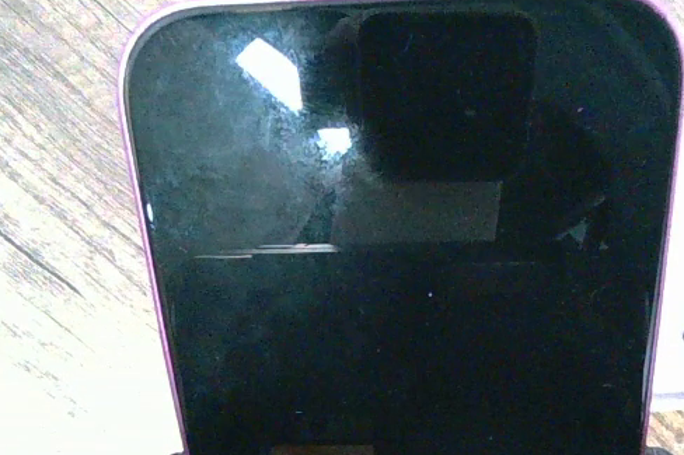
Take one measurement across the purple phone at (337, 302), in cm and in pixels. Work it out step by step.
Physical size: about 6.8 cm
Opposite edges: (157, 306), (657, 296)
Size in pixels = sqrt((657 - 157)^2 + (306 - 296)^2) = 500 px
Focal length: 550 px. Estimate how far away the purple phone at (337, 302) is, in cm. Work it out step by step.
Depth = focal length * physical size / size in pixels = 550 * 6.8 / 500 = 7.5 cm
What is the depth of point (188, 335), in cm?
7.5
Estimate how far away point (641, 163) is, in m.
0.070
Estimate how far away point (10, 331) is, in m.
0.205
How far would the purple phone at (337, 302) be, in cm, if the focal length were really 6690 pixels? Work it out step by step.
Depth = focal length * physical size / size in pixels = 6690 * 6.8 / 500 = 91.0 cm
